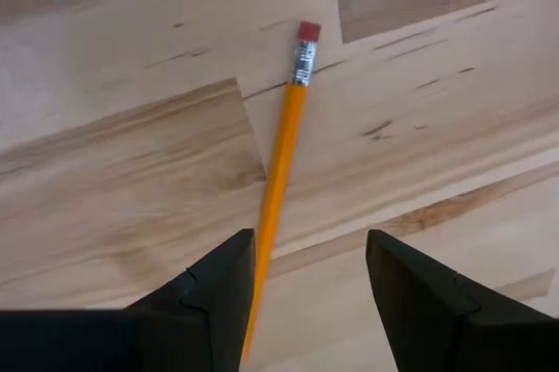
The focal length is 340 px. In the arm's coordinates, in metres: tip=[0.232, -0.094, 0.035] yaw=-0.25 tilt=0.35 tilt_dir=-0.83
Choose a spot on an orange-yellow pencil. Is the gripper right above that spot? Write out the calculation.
Orange-yellow pencil: pixel (310, 29)
Where the gripper would land: (285, 192)
Error right in the picture ~ 0.008 m
Error up in the picture ~ 0.062 m
Picture right, in the arm's axes = (cos(yaw), sin(yaw)) = (cos(-0.25), sin(-0.25)) = (0.969, -0.247)
Picture up, in the arm's axes = (-sin(yaw), cos(yaw)) = (0.247, 0.969)
Move = error right * picture right + error up * picture up = 0.008 * (0.969, -0.247) + 0.062 * (0.247, 0.969) = (0.023, 0.058) m
New position = tip + move = (0.232, -0.094) + (0.023, 0.058) = (0.255, -0.036) m
Distance to move = sqrt(0.023**2 + 0.058**2) = 0.062 m
Lined up (within 0.02 m)? 0.062 >= 0.02, so no
